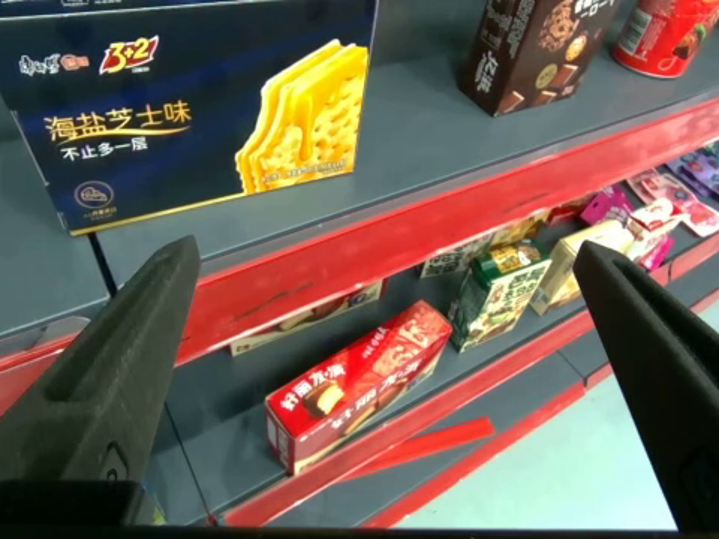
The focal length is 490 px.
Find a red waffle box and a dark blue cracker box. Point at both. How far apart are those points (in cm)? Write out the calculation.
Red waffle box: pixel (319, 409), depth ≈ 52.0 cm
Dark blue cracker box: pixel (183, 99), depth ≈ 21.6 cm
Difference across the image ≈ 22.8 cm
Depth difference = 52.0 - 21.6 = 30.4 cm
Straight-line distance = √(difference across the image² + depth difference²) = √(22.8² + 30.4²) = 38.0 cm
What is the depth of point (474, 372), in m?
0.684
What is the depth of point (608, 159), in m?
0.376
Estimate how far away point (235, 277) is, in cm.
24.9
